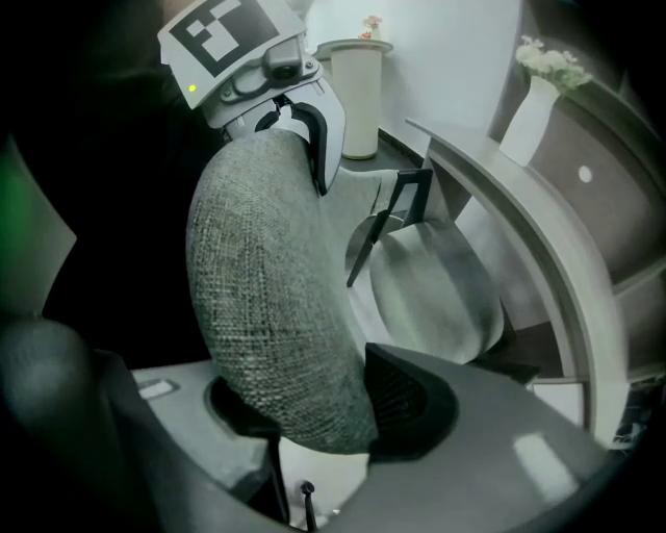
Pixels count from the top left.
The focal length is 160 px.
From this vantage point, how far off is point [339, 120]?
12 cm

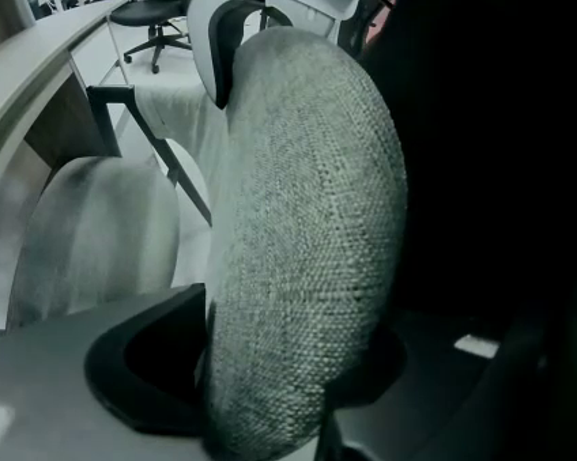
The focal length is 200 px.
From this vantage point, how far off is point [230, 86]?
15 cm

